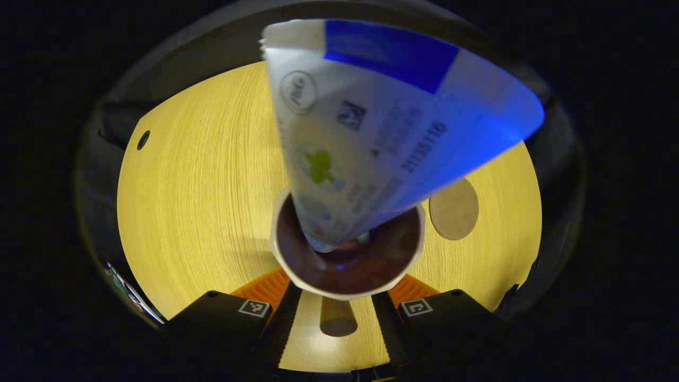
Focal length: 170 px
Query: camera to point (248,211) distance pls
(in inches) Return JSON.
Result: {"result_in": 7.0}
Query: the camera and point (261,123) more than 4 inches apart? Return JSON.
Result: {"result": true}
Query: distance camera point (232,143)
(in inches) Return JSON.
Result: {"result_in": 7.5}
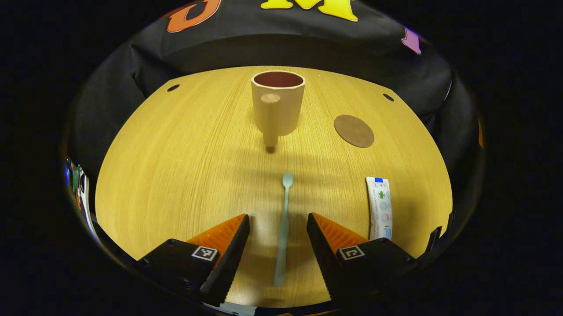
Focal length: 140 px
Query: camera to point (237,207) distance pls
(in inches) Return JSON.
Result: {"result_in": 6.1}
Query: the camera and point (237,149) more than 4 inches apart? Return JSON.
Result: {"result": true}
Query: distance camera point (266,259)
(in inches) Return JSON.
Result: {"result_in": 4.8}
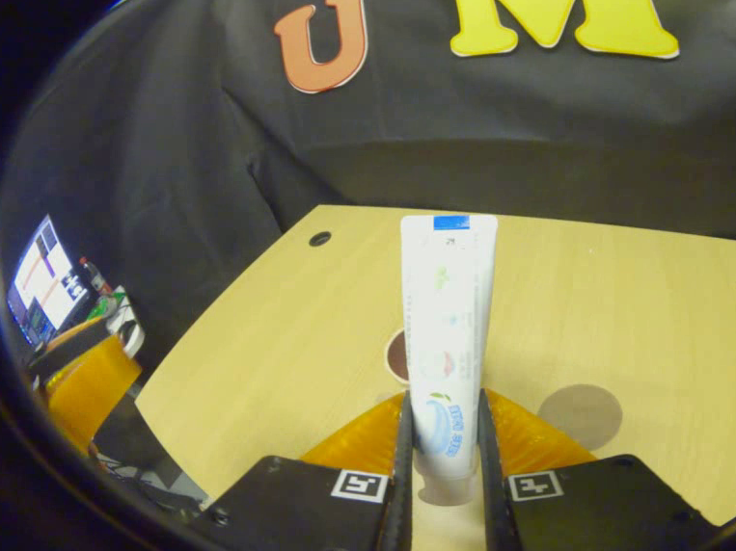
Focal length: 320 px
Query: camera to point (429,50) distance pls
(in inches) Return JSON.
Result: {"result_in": 15.9}
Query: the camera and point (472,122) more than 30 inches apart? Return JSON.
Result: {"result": false}
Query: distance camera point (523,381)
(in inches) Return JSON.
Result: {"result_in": 11.5}
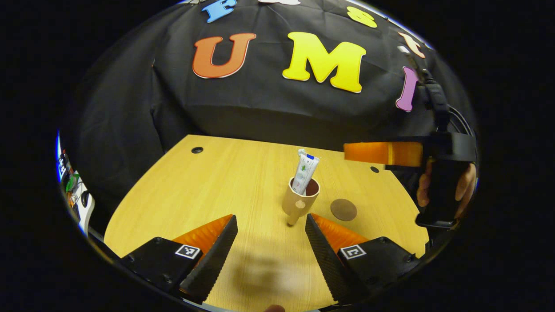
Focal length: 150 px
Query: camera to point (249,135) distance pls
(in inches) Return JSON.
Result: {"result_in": 24.5}
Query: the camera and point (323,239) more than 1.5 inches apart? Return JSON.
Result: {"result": true}
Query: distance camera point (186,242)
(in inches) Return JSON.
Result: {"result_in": 2.9}
